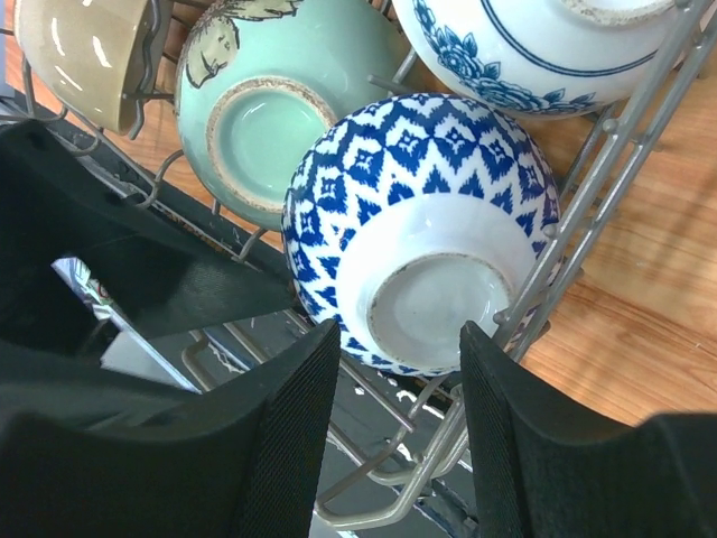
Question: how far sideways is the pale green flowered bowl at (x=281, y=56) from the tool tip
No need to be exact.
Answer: Left 5 centimetres.

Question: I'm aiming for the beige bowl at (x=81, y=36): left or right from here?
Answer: Left.

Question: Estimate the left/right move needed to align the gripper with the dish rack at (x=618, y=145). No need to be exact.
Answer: Right 5 centimetres.

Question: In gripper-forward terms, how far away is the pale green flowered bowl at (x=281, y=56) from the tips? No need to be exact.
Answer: 9 centimetres.

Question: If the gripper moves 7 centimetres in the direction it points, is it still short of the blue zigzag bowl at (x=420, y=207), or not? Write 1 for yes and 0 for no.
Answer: 0

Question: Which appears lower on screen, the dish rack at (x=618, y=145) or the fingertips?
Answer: The fingertips.

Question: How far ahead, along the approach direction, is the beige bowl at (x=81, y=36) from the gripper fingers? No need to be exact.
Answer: 18 centimetres.

